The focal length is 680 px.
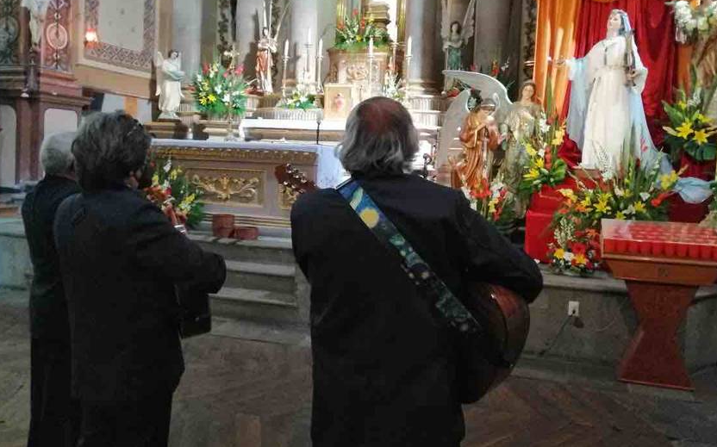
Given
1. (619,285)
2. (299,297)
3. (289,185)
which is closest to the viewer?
(289,185)

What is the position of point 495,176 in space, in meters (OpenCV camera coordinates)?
(1.54, -0.52, 7.59)

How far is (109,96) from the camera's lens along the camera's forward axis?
36.9ft

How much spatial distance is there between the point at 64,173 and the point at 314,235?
1.44 meters

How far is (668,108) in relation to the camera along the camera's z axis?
5.82 metres

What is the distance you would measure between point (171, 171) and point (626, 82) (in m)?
4.69

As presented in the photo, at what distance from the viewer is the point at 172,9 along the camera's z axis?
12.6m

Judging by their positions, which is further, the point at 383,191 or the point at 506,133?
the point at 506,133

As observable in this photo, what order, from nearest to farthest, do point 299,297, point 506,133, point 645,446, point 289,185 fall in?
point 289,185 → point 645,446 → point 299,297 → point 506,133

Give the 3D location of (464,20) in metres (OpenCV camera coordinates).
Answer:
(1.70, -3.28, 10.85)

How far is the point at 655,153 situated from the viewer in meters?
6.28

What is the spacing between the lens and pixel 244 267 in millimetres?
6119

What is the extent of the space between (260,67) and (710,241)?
30.1 ft

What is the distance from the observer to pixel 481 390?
1767mm

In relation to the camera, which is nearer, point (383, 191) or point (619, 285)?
point (383, 191)

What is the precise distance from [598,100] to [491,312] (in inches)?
207

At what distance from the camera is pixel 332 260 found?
5.57 feet

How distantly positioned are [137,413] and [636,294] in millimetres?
3307

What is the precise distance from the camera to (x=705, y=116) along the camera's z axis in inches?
228

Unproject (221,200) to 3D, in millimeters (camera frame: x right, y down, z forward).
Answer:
(-1516, -257, 7465)

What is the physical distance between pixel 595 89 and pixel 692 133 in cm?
105

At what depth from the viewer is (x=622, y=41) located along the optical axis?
631 cm

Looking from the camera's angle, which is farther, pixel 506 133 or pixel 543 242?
pixel 506 133
